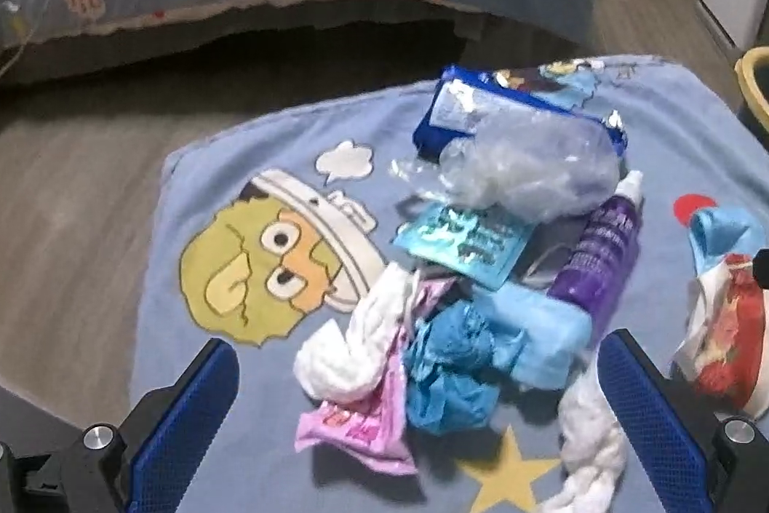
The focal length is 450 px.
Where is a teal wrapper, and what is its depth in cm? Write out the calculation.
Pixel: (464, 239)
Endpoints: (417, 215), (517, 260)
Apparent size = √((517 - 417)² + (260 - 215)²) = 110 px
Physical size ≈ 7.0 cm
Depth = focal length · physical size / apparent size = 450 · 7.0 / 110 = 28.6 cm
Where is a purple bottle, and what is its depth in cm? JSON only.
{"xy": [598, 255], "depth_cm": 24.3}
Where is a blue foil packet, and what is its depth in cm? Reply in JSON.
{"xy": [464, 98], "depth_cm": 30.8}
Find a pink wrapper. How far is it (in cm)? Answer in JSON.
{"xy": [357, 423], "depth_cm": 19.9}
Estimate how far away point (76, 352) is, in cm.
47.8
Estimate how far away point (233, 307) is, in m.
0.264
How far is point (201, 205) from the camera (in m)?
0.318
